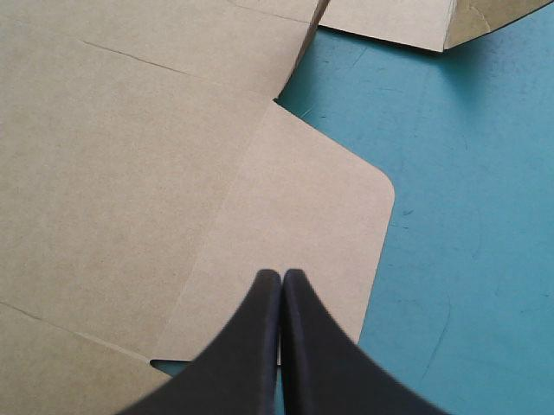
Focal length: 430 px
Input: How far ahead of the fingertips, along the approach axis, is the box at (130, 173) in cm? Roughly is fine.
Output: 16cm.
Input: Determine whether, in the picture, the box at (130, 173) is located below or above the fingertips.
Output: Above.
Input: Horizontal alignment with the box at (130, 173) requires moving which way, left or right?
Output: Left.
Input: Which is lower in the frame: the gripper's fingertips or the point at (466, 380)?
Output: The point at (466, 380).
